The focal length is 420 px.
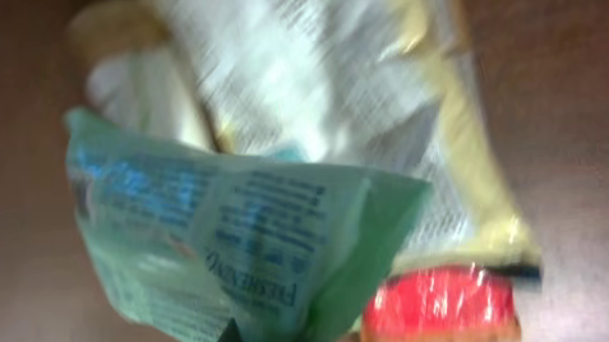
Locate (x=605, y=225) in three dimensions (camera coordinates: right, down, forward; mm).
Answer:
(163, 30, 235)

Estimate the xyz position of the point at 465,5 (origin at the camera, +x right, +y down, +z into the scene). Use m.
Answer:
(0.082, -0.084, 0.222)

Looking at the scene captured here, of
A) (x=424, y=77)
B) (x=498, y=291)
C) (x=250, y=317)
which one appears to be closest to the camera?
(x=250, y=317)

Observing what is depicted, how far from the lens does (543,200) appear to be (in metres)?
0.236

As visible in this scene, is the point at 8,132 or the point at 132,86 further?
the point at 8,132

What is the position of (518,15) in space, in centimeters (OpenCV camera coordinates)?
(10.8, -7.8, 22.0)

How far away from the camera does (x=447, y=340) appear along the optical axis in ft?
0.747

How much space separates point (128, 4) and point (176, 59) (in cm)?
4.0

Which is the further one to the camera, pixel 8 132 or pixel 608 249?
pixel 8 132

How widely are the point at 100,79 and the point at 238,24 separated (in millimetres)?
77

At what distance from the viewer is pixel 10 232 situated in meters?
0.275

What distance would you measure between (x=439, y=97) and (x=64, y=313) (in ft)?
0.945

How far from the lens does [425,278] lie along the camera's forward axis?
214mm

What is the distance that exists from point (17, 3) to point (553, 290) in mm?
363

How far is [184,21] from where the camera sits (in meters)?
0.176

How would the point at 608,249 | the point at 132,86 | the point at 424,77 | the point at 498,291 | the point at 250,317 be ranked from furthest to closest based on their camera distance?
the point at 608,249, the point at 498,291, the point at 132,86, the point at 424,77, the point at 250,317

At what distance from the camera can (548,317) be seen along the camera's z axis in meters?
0.248

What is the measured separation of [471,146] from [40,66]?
0.830 feet

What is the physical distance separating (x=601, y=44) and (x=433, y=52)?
12.5 centimetres

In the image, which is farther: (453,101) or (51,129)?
(51,129)

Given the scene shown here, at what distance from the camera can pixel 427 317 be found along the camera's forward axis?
220mm

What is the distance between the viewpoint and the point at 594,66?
0.222 meters

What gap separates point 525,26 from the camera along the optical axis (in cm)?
22.1
